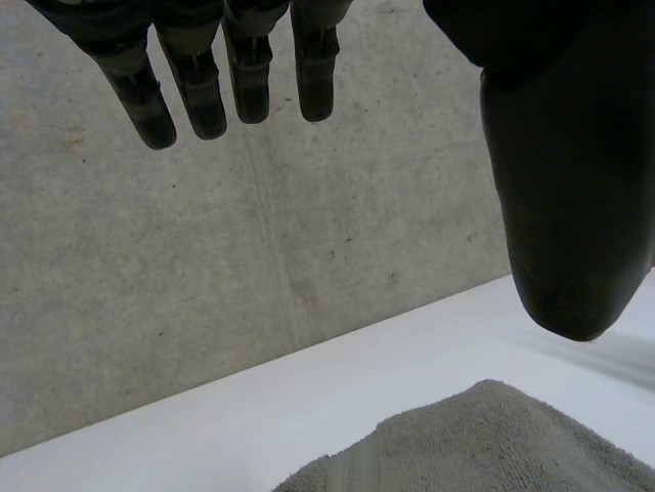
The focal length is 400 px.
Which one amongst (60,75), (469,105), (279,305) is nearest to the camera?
(60,75)

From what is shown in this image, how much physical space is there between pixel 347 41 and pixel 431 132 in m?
0.234

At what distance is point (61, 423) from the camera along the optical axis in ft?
1.885

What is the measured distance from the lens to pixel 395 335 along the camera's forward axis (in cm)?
69.4

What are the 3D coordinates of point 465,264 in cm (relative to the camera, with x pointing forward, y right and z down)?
(84.7, 28.8, 3.3)

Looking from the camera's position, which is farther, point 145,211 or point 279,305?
point 279,305

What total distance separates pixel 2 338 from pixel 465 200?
0.817 metres

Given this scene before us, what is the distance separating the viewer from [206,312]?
0.645 meters

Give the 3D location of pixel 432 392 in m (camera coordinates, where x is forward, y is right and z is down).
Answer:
(0.489, 0.127, 0.174)

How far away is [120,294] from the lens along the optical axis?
23.42 inches

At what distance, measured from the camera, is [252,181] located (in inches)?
26.05

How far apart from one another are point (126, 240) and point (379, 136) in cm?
46.7

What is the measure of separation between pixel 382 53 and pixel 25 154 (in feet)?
1.956

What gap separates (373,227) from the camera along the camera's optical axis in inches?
29.73

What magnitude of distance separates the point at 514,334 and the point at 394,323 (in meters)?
0.219

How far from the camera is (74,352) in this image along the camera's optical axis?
0.576 metres

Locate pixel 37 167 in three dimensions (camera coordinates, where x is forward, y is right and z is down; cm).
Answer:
(54.6, -39.9, -11.2)

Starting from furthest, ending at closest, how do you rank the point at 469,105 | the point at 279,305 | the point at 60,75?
1. the point at 469,105
2. the point at 279,305
3. the point at 60,75

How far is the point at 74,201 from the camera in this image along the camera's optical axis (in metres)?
0.565

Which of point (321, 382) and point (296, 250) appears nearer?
point (321, 382)

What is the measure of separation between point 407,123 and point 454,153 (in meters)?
0.125

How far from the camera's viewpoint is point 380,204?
0.758 meters

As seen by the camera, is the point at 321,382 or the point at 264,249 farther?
the point at 264,249
